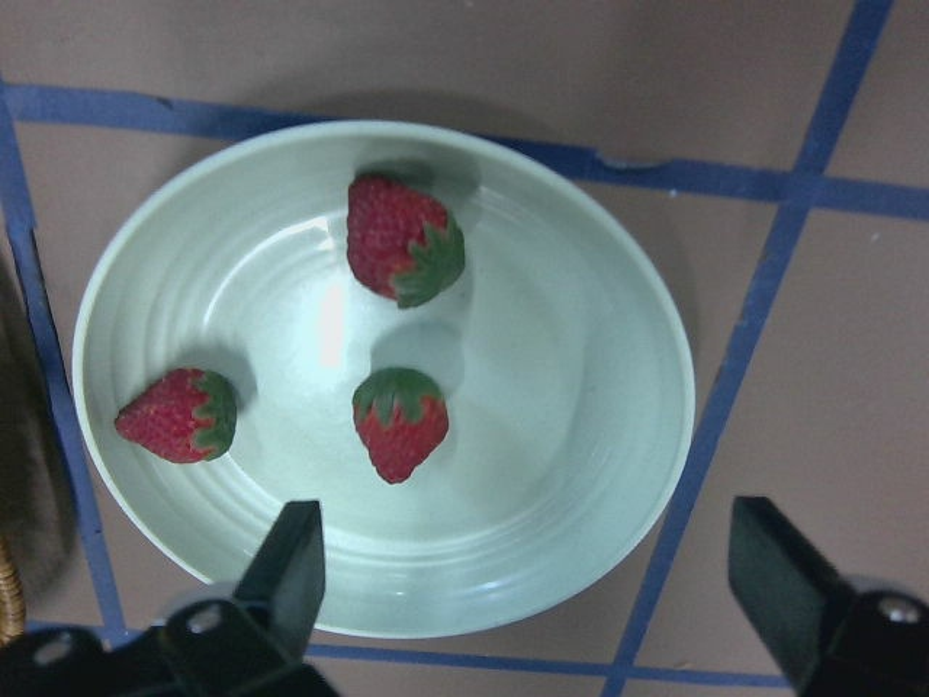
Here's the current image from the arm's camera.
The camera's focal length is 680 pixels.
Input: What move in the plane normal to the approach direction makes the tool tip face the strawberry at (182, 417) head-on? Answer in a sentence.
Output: Jog 4 inches left and 0 inches up.
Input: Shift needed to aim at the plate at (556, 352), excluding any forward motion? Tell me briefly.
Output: Roughly 1 inch right and 1 inch up.
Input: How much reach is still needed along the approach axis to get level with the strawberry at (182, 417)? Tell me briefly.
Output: Roughly 2 inches.
